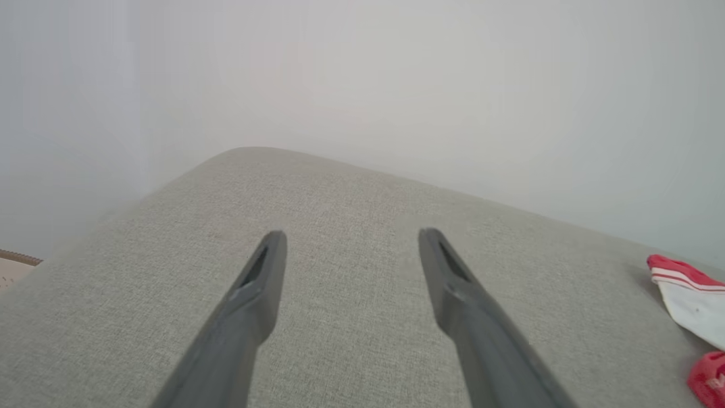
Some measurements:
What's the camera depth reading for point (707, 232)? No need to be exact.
Roughly 62 cm
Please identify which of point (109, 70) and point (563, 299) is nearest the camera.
Point (563, 299)
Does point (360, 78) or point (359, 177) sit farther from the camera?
Point (360, 78)
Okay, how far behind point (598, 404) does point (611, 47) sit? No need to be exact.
Roughly 27 cm
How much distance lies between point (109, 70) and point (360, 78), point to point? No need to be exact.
Roughly 50 cm
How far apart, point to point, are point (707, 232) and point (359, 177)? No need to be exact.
Roughly 69 cm
